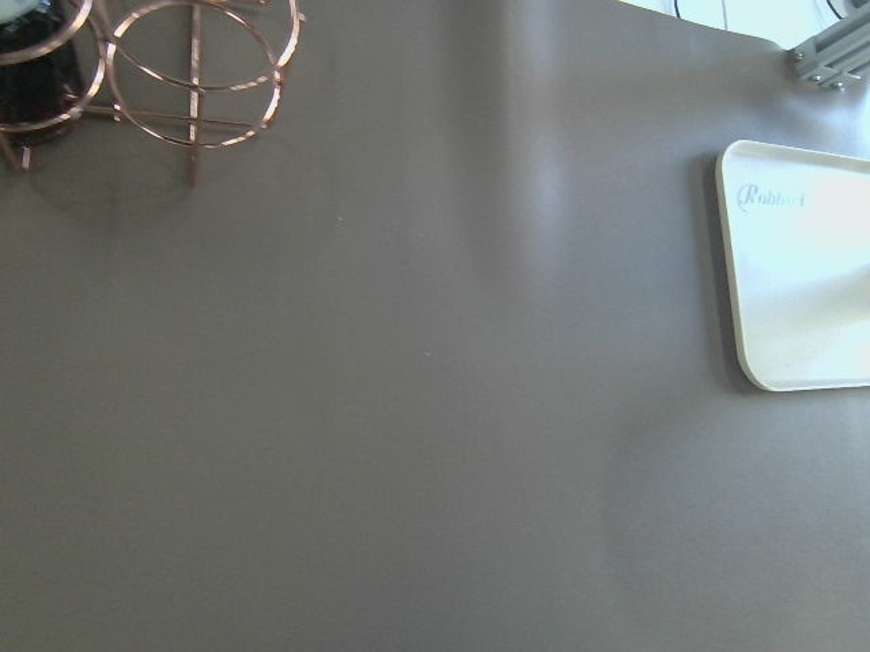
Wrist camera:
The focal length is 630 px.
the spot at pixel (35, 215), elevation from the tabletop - 0.000 meters
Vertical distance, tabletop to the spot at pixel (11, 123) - 0.044 meters
